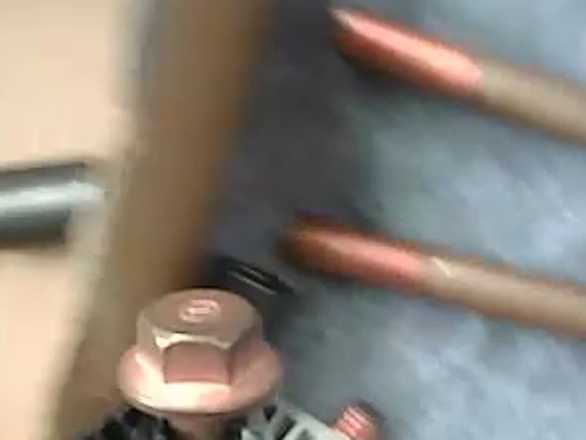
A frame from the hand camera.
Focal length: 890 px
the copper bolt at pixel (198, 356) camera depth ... 11.4 cm
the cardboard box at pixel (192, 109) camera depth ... 15.6 cm
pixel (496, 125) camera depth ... 16.9 cm
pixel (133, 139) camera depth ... 13.6 cm
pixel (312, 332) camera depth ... 17.9 cm
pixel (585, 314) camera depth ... 15.4 cm
